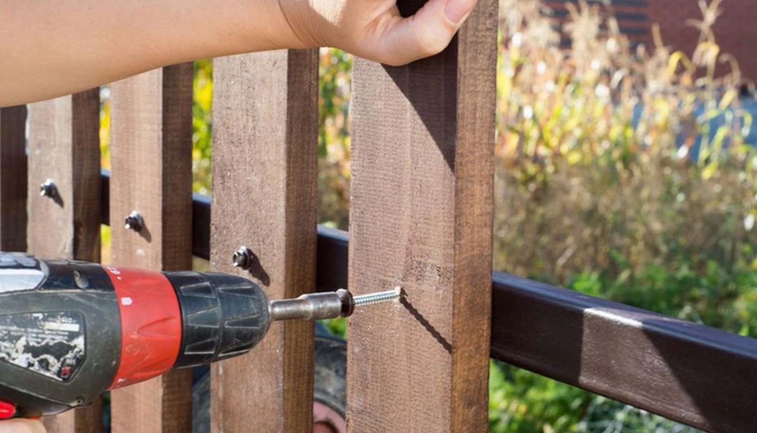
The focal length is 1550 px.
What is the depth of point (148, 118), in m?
1.107
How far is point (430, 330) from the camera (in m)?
0.868
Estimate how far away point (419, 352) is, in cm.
87.7
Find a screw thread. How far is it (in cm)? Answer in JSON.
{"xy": [377, 297], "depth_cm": 88.0}
